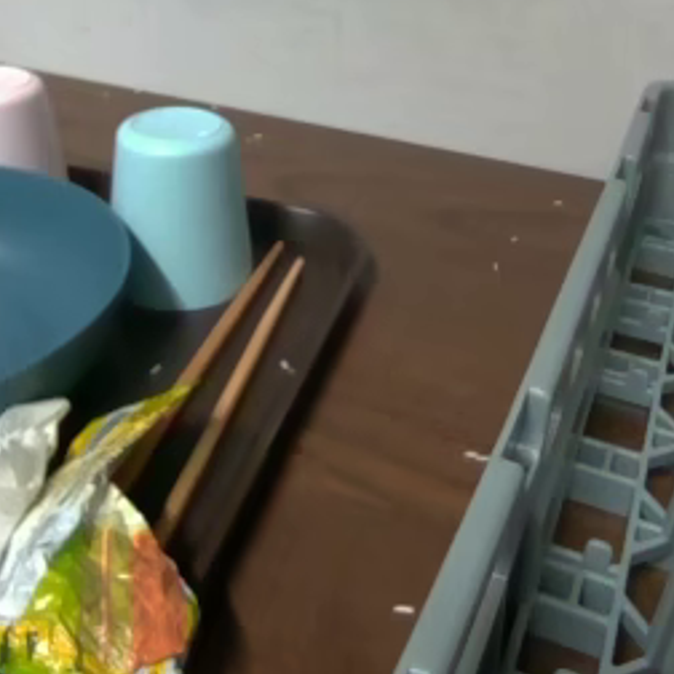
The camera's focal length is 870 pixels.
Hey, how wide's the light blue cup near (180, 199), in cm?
6.1 centimetres
